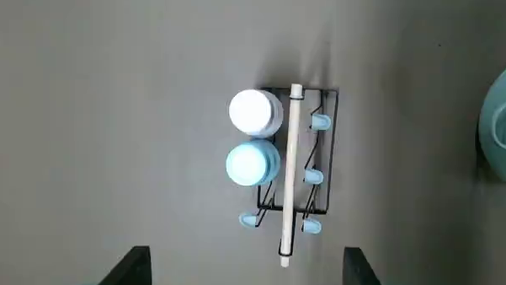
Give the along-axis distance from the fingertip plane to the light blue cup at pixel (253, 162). Around 28.3 cm to go.
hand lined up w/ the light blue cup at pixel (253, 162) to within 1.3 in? yep
